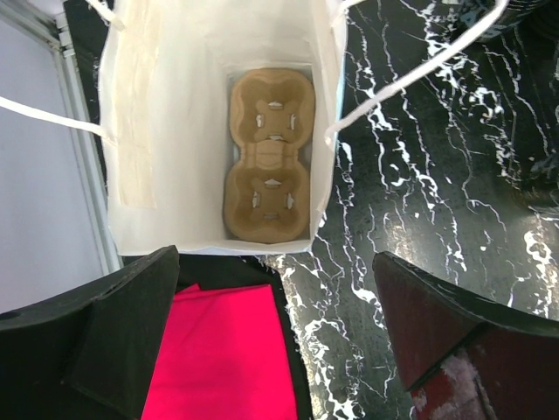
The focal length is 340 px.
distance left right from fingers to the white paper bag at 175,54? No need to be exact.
3 in to the left
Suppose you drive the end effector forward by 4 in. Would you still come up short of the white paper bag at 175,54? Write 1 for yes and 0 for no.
1
